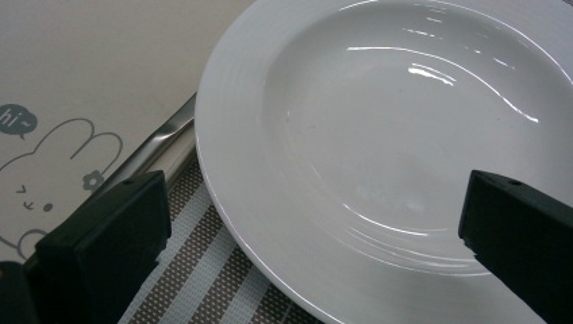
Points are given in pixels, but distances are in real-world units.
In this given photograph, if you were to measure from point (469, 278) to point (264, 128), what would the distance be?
0.336 feet

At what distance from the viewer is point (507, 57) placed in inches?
6.49

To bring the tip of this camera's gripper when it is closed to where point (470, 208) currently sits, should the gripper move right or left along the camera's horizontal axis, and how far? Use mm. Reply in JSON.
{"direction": "right", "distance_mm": 45}

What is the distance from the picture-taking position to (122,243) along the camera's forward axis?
0.07m

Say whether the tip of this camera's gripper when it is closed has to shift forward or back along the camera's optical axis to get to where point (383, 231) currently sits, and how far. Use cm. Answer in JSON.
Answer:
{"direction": "forward", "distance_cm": 2.4}

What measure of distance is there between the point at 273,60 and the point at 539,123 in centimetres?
14.5

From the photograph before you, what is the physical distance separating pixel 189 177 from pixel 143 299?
0.06m

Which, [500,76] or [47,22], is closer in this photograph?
[500,76]

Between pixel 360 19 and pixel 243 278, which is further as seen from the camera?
pixel 360 19

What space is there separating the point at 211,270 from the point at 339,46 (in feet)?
0.47

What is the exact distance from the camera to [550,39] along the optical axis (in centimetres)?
15.7

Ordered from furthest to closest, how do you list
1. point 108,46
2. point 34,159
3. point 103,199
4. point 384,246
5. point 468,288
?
point 108,46
point 34,159
point 384,246
point 468,288
point 103,199

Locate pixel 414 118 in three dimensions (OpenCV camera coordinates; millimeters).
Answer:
(71, -24, 163)

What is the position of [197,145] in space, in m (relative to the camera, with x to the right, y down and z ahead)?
(-0.038, -0.007, 0.126)

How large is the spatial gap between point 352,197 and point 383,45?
102 millimetres

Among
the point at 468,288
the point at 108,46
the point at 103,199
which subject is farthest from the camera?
the point at 108,46

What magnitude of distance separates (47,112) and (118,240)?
161mm

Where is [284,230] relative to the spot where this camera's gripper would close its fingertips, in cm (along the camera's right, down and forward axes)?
(-0.9, 2.0, 0.2)

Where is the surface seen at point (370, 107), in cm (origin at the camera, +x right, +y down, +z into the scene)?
(4.8, -3.1, 16.6)

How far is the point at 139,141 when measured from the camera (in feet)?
0.54

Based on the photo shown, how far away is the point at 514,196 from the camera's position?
71 millimetres

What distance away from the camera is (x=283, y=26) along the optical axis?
0.16 meters

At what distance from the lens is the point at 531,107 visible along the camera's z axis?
0.16 metres

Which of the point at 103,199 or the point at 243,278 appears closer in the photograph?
the point at 103,199

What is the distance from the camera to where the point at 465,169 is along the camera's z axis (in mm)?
150

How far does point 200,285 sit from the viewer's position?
0.13 metres

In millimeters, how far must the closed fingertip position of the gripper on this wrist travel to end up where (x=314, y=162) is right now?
39
